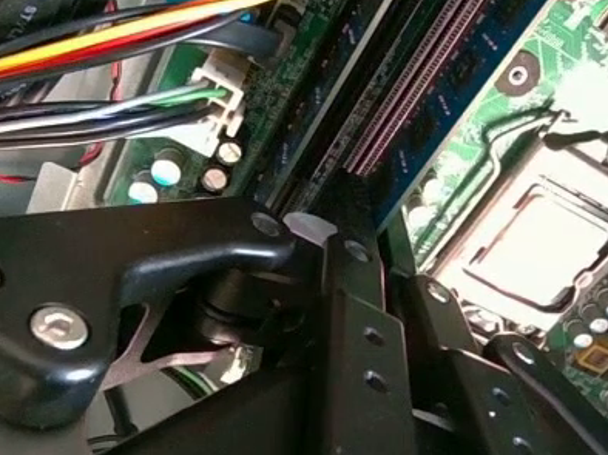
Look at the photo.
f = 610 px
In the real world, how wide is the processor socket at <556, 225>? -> 5 cm
